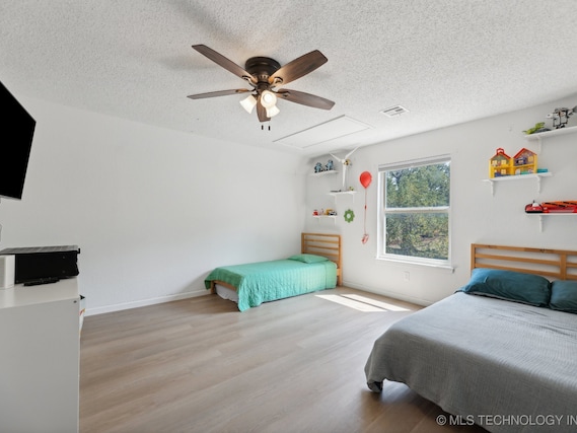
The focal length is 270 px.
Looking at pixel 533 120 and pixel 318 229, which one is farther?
pixel 318 229

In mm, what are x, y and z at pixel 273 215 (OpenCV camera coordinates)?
(-280, -20, 5077)

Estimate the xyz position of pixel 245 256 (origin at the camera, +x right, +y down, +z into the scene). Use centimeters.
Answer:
(-74, 69, 469)

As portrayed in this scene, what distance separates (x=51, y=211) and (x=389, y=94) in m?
3.91

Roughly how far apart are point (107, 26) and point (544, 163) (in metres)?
4.08

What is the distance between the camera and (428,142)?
367cm

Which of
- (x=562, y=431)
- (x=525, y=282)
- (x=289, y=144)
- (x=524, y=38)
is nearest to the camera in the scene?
(x=562, y=431)

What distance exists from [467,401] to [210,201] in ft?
12.5

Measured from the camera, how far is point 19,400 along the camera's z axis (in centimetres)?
124

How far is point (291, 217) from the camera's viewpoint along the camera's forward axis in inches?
211

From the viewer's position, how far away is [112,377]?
2.09m

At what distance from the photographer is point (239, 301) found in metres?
3.52

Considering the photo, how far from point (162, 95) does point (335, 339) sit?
3083 mm

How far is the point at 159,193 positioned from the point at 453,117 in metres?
3.95

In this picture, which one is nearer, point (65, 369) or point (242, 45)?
point (65, 369)

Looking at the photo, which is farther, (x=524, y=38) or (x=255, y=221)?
(x=255, y=221)

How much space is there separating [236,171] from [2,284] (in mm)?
3295

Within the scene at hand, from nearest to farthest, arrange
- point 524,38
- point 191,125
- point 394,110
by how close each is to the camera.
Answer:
point 524,38 < point 394,110 < point 191,125

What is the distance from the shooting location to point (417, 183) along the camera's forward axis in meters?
3.89

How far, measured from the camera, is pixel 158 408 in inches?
69.7

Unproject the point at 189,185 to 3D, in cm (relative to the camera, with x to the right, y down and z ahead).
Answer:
(-149, -47, 407)

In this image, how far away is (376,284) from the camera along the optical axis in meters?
4.27

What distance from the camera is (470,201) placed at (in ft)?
10.7
